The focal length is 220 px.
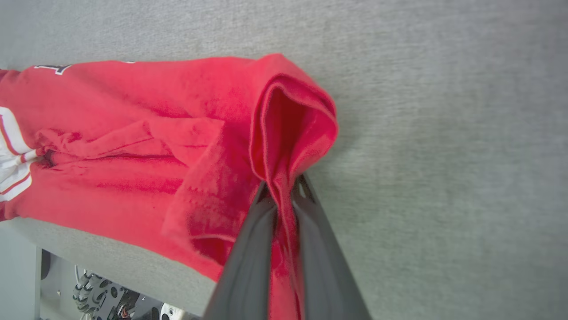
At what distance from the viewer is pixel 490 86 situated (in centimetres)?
9.6

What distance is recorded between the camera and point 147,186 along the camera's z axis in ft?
0.547

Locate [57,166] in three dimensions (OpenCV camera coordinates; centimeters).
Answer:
(-22.0, 0.9, 20.5)

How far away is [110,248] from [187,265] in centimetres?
9.6

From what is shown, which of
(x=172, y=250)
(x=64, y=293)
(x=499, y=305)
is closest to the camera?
(x=499, y=305)

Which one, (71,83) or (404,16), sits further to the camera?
(71,83)

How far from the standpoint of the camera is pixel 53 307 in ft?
2.998

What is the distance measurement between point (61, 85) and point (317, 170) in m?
0.237

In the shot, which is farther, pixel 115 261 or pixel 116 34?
pixel 115 261

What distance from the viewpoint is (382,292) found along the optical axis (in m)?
0.116

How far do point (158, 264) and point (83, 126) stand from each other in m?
0.137

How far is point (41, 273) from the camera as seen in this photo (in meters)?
0.902

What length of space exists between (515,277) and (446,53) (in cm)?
11.2

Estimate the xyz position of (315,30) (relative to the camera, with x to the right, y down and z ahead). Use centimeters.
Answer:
(1.9, -7.1, 12.2)

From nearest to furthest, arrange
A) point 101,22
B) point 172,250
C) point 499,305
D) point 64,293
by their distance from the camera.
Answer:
point 499,305
point 172,250
point 101,22
point 64,293

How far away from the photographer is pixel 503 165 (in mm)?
96

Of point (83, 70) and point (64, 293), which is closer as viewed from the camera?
point (83, 70)

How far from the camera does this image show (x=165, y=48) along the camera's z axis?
0.518 ft

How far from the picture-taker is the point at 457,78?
0.330 feet

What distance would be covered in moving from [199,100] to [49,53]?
22.4 centimetres

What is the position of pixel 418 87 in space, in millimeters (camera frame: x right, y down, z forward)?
(67, -34, 106)

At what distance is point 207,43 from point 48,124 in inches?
7.73

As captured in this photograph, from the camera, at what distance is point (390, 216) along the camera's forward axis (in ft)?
0.370
